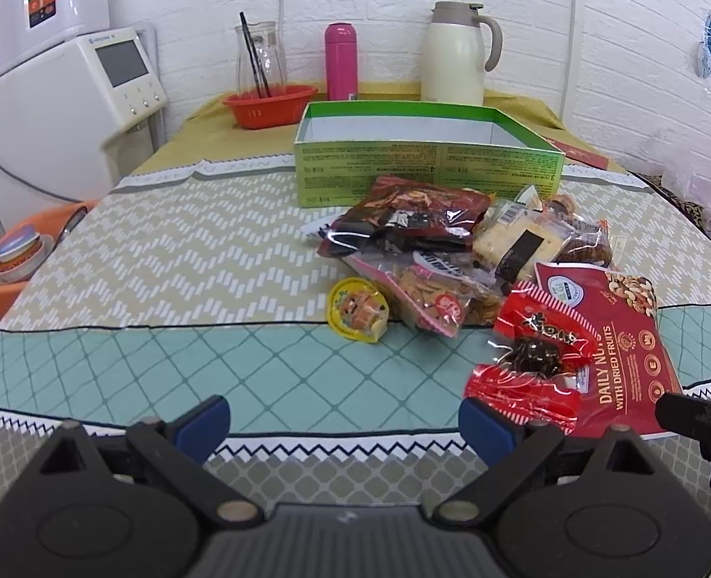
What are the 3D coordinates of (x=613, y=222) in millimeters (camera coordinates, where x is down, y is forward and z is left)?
(-85, 375, -311)

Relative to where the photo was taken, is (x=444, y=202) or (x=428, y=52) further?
(x=428, y=52)

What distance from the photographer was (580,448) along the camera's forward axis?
7.7 centimetres

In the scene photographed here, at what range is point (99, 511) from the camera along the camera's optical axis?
0.05m

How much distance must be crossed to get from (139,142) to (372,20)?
56.8 centimetres

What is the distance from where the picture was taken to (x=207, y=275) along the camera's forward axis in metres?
0.29

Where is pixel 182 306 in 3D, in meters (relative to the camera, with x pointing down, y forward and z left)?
(0.012, 0.261, 0.129)

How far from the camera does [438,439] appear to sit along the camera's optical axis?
180 mm

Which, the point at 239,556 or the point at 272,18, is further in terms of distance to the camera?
the point at 272,18

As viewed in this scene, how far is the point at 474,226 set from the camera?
0.29 metres

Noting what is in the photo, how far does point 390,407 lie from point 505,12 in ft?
2.89

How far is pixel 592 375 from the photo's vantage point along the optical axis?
0.635 feet

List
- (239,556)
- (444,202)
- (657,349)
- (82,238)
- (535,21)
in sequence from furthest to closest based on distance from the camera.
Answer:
(535,21)
(82,238)
(444,202)
(657,349)
(239,556)

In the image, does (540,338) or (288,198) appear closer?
(540,338)

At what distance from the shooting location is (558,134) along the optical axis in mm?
704

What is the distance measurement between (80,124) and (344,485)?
0.75m

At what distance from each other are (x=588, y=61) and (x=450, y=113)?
567 millimetres

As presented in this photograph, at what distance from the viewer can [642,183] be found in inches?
19.56

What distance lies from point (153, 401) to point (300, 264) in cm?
15.5

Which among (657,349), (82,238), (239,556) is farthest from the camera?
(82,238)

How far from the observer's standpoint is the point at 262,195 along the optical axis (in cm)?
40.4

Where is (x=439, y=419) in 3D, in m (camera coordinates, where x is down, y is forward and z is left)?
(0.069, 0.189, -0.045)

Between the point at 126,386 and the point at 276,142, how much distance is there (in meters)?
0.47
